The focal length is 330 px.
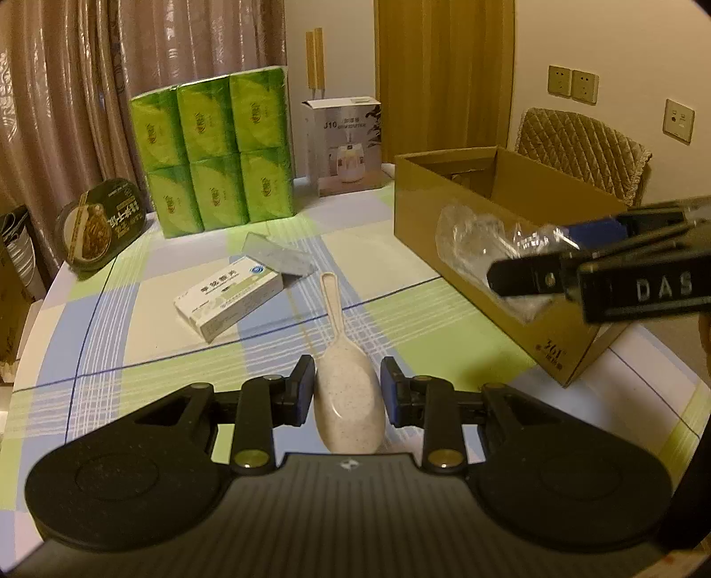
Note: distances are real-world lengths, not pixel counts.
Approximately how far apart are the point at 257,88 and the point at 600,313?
1.597ft

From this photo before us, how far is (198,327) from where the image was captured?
30.1 cm

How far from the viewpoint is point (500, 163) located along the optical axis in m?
0.482

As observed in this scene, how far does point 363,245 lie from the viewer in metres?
0.463

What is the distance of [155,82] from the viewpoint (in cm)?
97.4

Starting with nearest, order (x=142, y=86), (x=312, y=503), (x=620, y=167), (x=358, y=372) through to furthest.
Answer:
(x=312, y=503) < (x=358, y=372) < (x=620, y=167) < (x=142, y=86)

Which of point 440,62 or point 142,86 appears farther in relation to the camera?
point 142,86

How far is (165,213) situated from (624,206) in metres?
0.674

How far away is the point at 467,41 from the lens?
0.666m

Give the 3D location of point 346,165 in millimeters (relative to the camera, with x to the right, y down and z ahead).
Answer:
(-14, -222, 587)

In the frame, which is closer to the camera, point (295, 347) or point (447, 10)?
point (295, 347)

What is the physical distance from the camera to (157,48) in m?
0.894

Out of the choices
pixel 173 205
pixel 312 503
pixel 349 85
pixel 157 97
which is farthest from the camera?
pixel 349 85

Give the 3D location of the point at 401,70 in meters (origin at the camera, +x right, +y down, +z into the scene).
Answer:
(0.113, -0.504, 0.649)

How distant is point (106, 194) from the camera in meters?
0.423

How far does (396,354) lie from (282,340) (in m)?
0.112

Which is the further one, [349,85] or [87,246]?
[349,85]

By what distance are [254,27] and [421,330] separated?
4.521ft

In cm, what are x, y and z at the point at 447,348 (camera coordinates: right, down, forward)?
(9.1, 6.3, 30.7)

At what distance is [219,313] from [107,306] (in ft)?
0.628

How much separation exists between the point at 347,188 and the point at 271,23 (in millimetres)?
1076

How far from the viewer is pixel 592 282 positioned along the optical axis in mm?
85

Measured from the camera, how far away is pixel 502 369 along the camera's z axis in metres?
0.281
